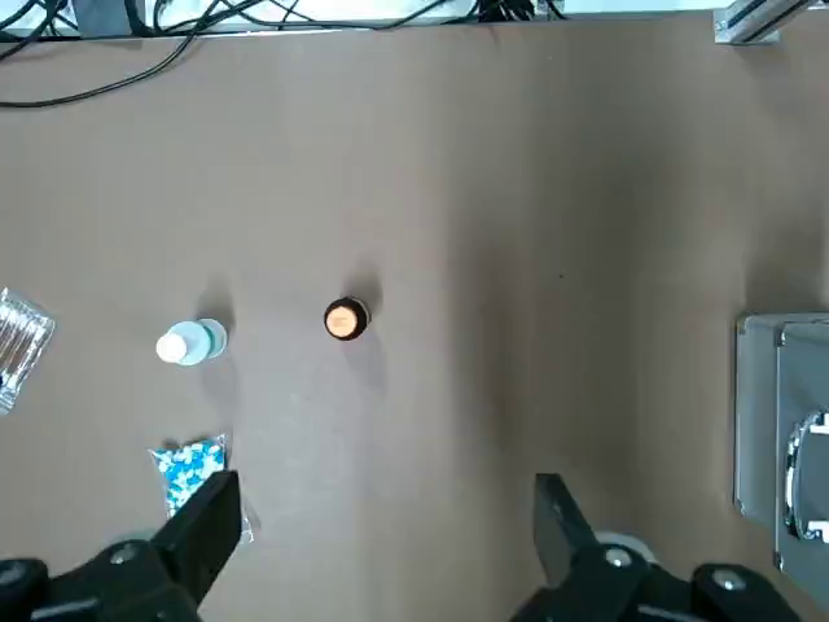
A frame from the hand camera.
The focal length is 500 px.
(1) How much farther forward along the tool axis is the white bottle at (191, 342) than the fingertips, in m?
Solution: about 0.348 metres
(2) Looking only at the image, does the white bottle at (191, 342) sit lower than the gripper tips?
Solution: no
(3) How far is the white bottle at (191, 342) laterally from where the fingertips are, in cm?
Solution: left by 22.6 centimetres
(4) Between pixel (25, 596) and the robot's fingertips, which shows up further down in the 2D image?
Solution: pixel (25, 596)
